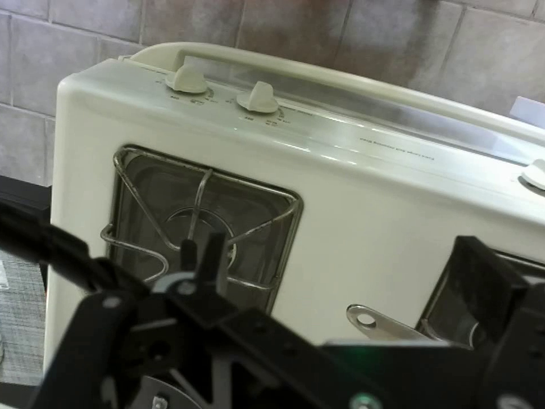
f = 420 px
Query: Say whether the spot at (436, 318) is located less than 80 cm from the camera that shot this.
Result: yep
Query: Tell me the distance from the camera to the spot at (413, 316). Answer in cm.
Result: 49.0 cm from the camera.
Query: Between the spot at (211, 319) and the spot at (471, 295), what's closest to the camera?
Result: Pretty sure it's the spot at (211, 319).
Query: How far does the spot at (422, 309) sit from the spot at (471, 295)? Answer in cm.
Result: Somewhere around 36.5 cm.
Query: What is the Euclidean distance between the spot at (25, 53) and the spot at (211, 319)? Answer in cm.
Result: Roughly 111.3 cm in a straight line.
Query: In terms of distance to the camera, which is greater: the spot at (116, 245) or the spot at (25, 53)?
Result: The spot at (25, 53) is more distant.
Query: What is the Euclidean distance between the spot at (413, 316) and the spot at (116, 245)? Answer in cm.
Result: Approximately 36.5 cm.
